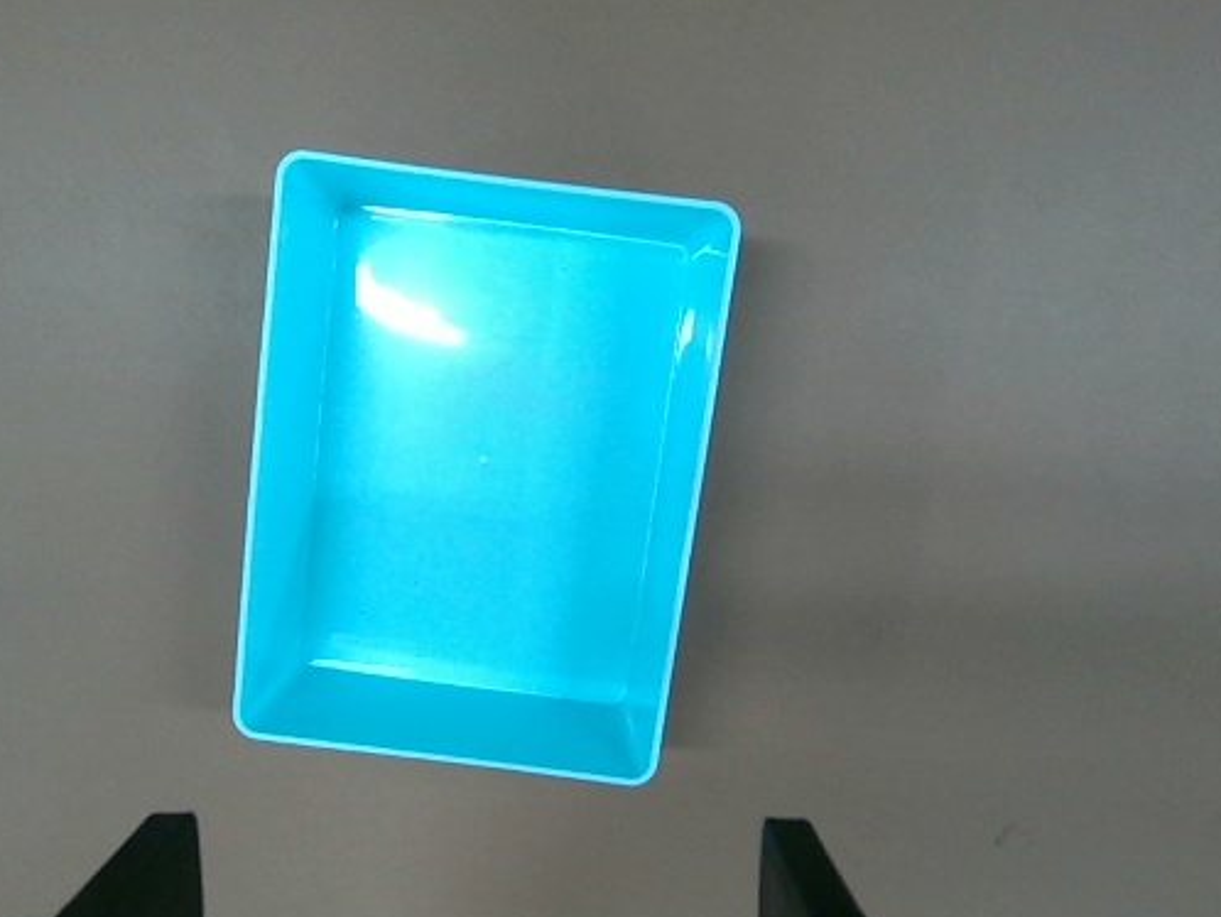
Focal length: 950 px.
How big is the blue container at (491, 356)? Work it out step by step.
True size: about 32.3 cm
Edge pixels: (439, 758), (511, 179)
Size in pixels = sqrt((511 - 439)^2 + (758 - 179)^2) = 583 px
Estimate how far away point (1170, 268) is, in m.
0.586
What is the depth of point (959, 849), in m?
0.650
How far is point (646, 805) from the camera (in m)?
0.646
